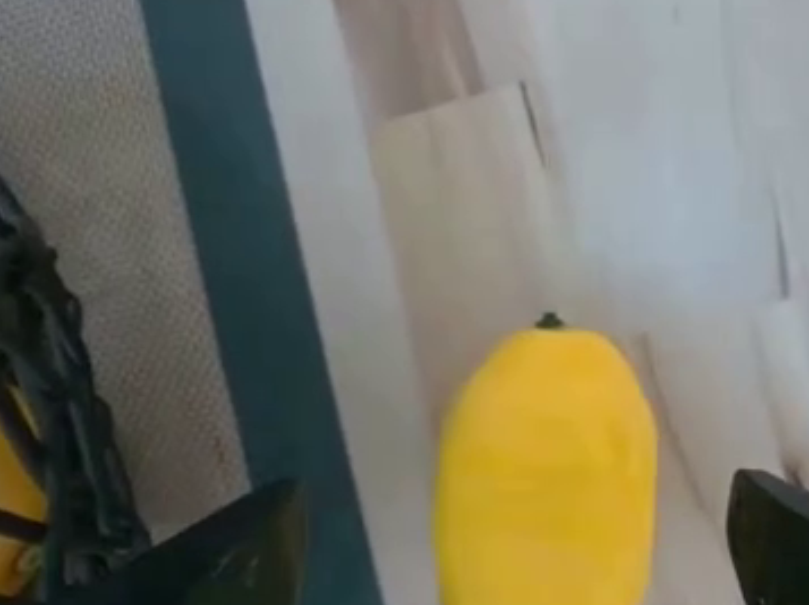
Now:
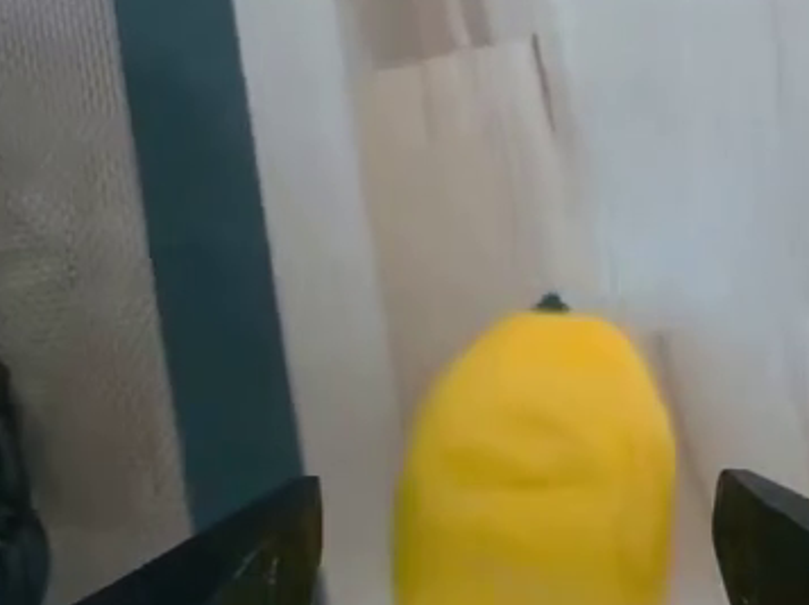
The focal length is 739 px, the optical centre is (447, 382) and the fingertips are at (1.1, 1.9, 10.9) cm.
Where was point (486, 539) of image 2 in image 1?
[508, 520]
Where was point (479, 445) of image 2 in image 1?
[497, 444]
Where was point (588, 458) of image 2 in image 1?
[587, 452]
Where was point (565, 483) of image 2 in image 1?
[571, 474]
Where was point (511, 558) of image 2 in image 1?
[529, 534]
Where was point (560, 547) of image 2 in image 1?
[568, 524]
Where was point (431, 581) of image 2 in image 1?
[465, 554]
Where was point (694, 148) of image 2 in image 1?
[664, 169]
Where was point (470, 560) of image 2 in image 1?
[495, 538]
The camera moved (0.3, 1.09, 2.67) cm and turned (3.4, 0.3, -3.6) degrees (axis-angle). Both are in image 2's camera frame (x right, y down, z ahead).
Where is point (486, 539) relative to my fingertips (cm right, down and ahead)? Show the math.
Same point in image 1: (508, 520)
Lens distortion: small
Corrected for the turn = (508, 520) rotated by (-3.4, -0.3, 3.6) degrees = (495, 569)
Disparity in y = 569 - 539 = 30 px
Pixels from centre = 569 - 382 = 187 px
Depth = (focal length * move down - pixels from centre * move ahead) / disparity = (739 * 1.09 - 187 * 2.67) / 30 = (805.51 - 499.29) / 30 = 306.22 / 30 = 10.2 cm
Right of the camera = (x - centre x) * depth / focal length = (486 - 447) * 10.2 / 739 = 0.5 cm
Down from the camera = (y - centre y) * depth / focal length = (539 - 382) * 10.2 / 739 = 2.2 cm
From the fingertips = (right, down, depth) - fingertips = (0.5, 2.2, 10.2) - (1.1, 1.9, 10.9) = (-0.6, 0.3, -0.7) cm
Would closing now pinch that exact spot? yes
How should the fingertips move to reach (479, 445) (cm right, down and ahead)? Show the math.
Same point in image 1: (497, 444)
Lens distortion: small
Corrected for the turn = (497, 444) rotated by (-3.4, -0.3, 3.6) degrees = (488, 491)
Disparity in y = 491 - 445 = 46 px
Pixels from centre = 491 - 382 = 109 px
Depth = (focal length * move down - pixels from centre * move ahead) / disparity = (739 * 1.09 - 109 * 2.67) / 46 = (805.51 - 291.03) / 46 = 514.48 / 46 = 11.2 cm
Right of the camera = (x - centre x) * depth / focal length = (479 - 447) * 11.2 / 739 = 0.5 cm
Down from the camera = (y - centre y) * depth / focal length = (445 - 382) * 11.2 / 739 = 1.0 cm
From the fingertips = (right, down, depth) - fingertips = (0.5, 1.0, 11.2) - (1.1, 1.9, 10.9) = (-0.6, -0.9, 0.3) cm
Would closing now pinch that exact spot? maybe
